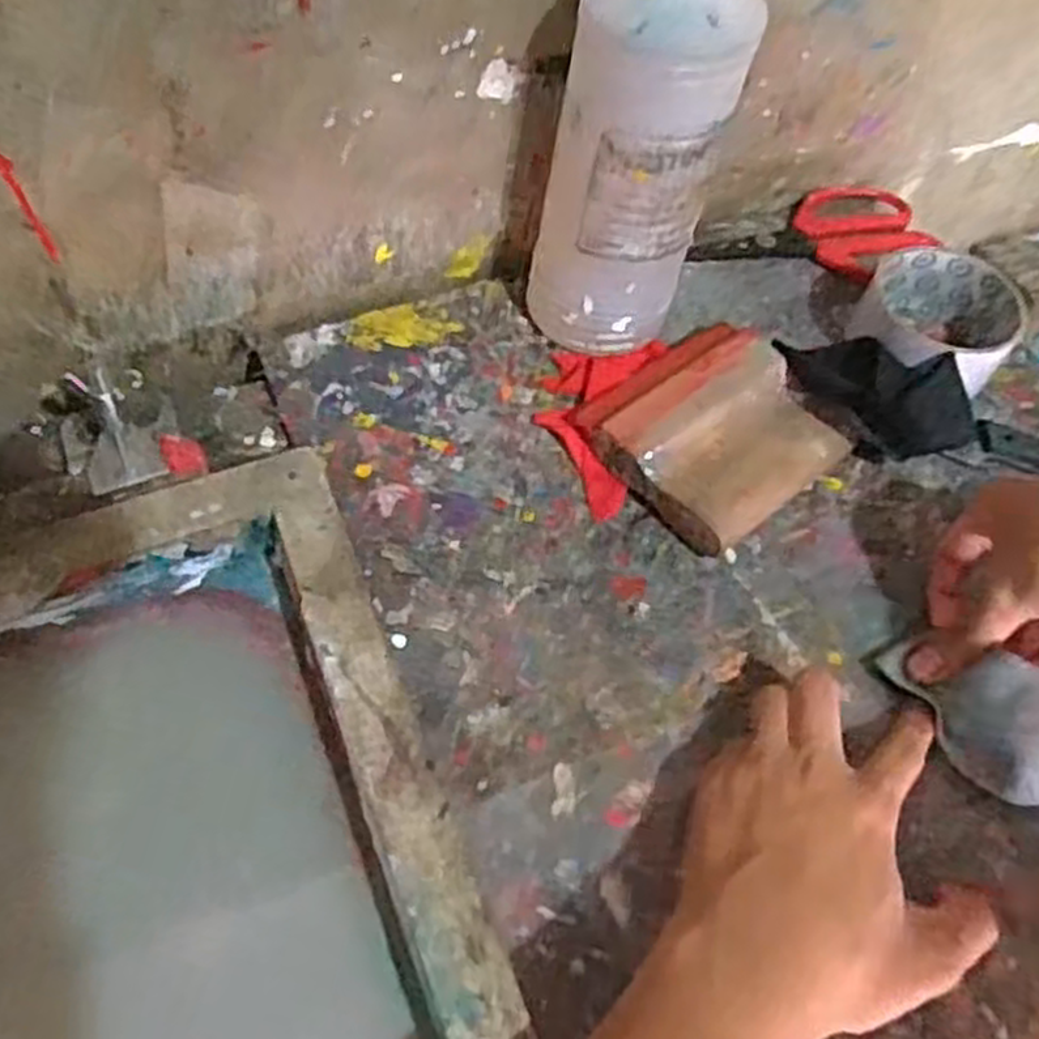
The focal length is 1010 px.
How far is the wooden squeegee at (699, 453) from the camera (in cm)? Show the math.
Endpoints: (627, 488), (785, 364)
Actual span: about 10.7 cm
Apparent span = sqrt((785 - 627)^2 + (488 - 364)^2) = 201 px
Depth = focal length * actual span / apparent span = 1010 * 10.7 / 201 = 53.8 cm
